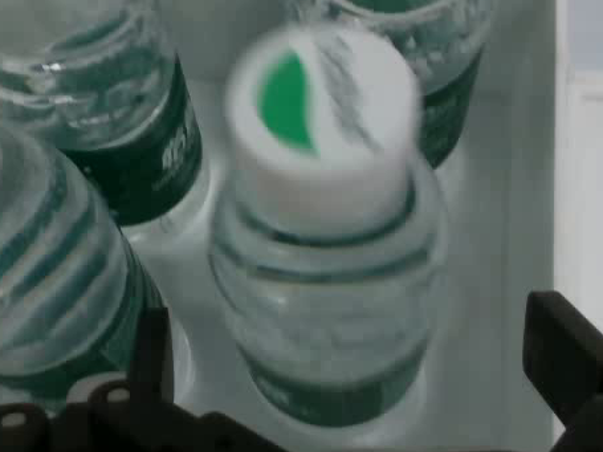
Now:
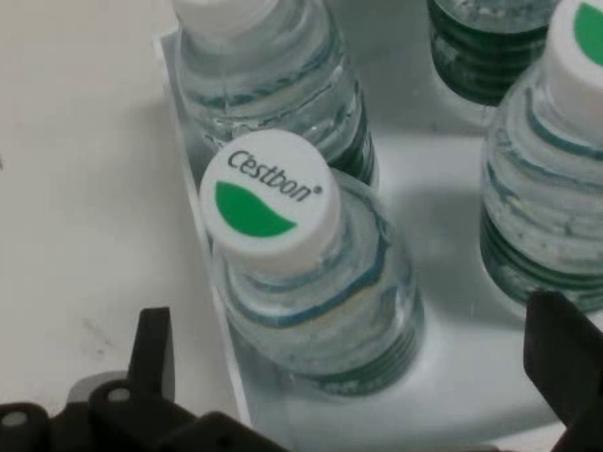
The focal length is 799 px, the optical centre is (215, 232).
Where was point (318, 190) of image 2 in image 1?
out of view
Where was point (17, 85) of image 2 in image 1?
out of view
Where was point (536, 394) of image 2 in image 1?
out of view
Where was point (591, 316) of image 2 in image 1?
[323, 432]
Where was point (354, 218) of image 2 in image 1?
[13, 200]
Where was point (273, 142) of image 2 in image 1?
out of view
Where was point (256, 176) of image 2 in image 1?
out of view
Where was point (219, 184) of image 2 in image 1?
out of view
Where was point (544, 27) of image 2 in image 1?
hidden
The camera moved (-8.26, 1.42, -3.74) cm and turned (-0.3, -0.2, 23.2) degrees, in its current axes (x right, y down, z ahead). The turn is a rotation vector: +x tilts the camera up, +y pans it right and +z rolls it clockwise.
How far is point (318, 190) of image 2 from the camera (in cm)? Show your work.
Match in image 1: out of view, so can't triangulate
Estimated depth ≈ 18.4 cm
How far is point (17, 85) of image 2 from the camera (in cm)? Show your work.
Match in image 1: out of view, so can't triangulate
Estimated depth ≈ 45.6 cm
